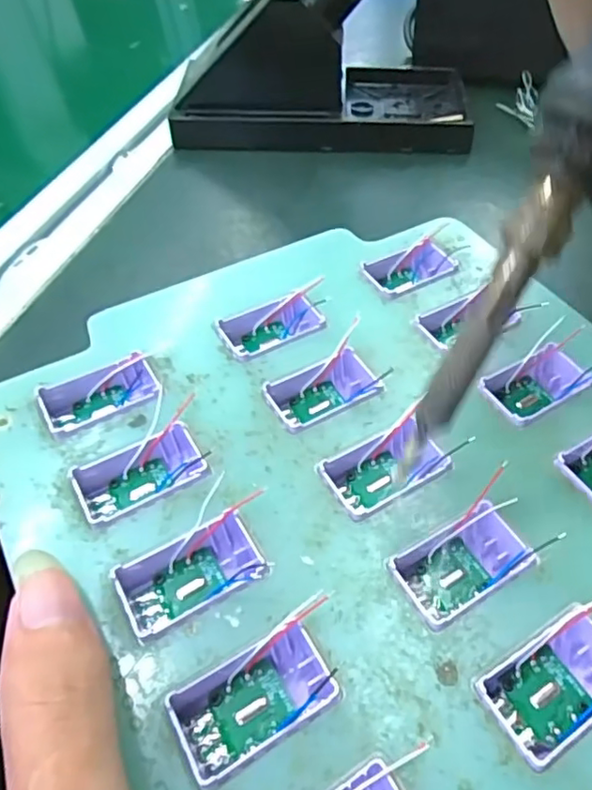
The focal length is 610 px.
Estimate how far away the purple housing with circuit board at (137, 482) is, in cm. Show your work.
Edges: (78, 500), (198, 448)
Real span ≈ 3.5 cm
Apparent span = √((198 - 78)² + (500 - 448)²) = 131 px
Distance = focal length × real span / apparent span = 610 × 3.5 / 131 = 16.3 cm
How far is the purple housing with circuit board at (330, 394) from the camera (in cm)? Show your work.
Edges: (274, 412), (369, 369)
Real span ≈ 3.2 cm
Apparent span = √((369 - 274)² + (412 - 369)²) = 104 px
Distance = focal length × real span / apparent span = 610 × 3.2 / 104 = 18.8 cm
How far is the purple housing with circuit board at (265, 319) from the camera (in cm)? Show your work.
Edges: (216, 325), (323, 279)
Real span ≈ 3.8 cm
Apparent span = √((323 - 216)² + (325 - 279)²) = 116 px
Distance = focal length × real span / apparent span = 610 × 3.8 / 116 = 20.0 cm
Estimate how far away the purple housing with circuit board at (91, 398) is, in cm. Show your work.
Edges: (43, 414), (154, 374)
Real span ≈ 3.5 cm
Apparent span = √((154 - 43)² + (414 - 374)²) = 118 px
Distance = focal length × real span / apparent span = 610 × 3.5 / 118 = 18.1 cm
